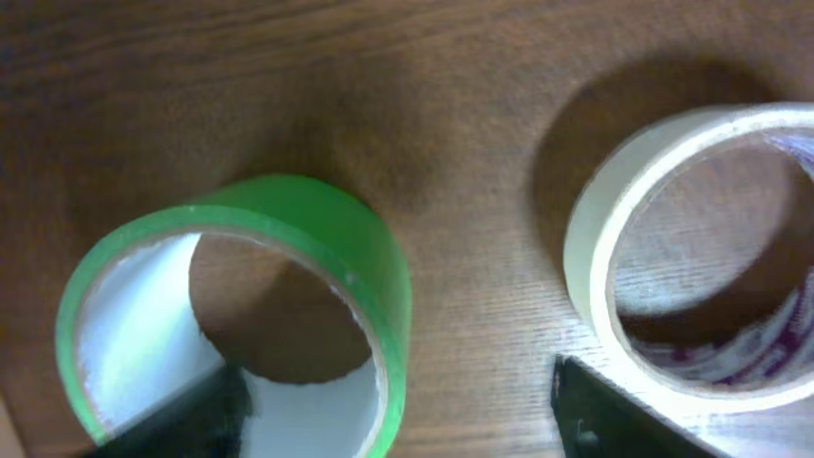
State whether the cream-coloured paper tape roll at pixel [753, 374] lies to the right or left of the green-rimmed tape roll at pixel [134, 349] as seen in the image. Right.
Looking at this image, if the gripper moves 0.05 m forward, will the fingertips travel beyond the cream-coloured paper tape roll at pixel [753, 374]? Yes.
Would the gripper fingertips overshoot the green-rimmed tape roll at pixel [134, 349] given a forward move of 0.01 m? No.
